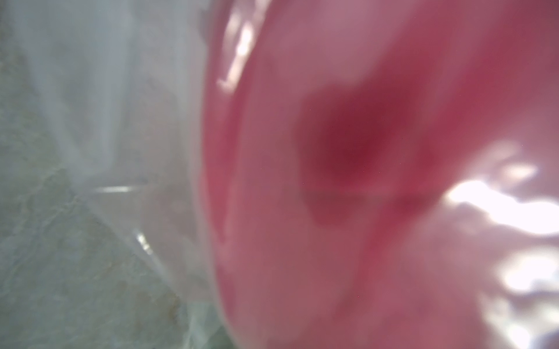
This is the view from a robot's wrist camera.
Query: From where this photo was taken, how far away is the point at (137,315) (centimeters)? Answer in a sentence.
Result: The point at (137,315) has a depth from the camera of 9.0 centimeters.
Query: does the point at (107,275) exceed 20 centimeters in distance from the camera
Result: No.
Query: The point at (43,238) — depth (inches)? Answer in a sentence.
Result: From the lens, the point at (43,238) is about 3.1 inches away.
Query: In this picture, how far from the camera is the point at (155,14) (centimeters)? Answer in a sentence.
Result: From the viewpoint of this photo, the point at (155,14) is 8.6 centimeters away.
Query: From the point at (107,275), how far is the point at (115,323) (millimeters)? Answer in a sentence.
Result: The actual distance between the point at (107,275) and the point at (115,323) is close to 21 millimeters.
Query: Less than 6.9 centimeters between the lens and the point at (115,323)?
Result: No.
